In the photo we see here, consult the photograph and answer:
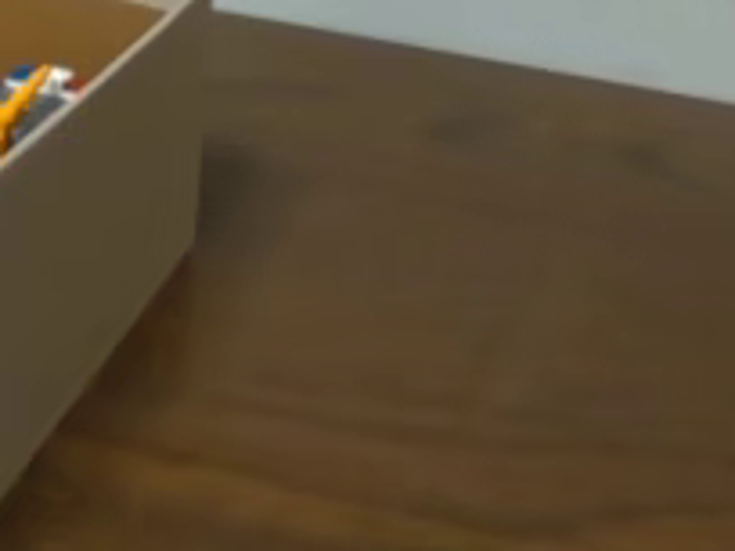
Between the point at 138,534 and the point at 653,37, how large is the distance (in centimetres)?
40.3

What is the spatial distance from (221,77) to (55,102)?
0.669 ft

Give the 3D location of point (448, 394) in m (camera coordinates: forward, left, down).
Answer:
(0.384, -0.027, 0.038)

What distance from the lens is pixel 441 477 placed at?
1.152 ft

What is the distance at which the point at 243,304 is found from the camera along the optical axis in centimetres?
40.9

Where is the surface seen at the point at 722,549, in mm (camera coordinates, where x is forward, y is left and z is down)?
(340, -104, 79)

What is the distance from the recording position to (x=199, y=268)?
0.424 metres

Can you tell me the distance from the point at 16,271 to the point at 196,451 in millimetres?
85

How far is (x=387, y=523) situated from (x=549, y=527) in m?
0.047

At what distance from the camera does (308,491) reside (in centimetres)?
33.9

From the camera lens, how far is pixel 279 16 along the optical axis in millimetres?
625

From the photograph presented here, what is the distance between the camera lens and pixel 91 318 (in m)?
0.353

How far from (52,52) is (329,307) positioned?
12.9 centimetres

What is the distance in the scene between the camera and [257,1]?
0.621m

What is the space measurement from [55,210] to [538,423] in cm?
16.7

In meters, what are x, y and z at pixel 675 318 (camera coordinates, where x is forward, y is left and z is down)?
(0.437, -0.116, 0.016)

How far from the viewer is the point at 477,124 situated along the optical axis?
1.801 feet

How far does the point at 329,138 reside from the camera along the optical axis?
519 mm
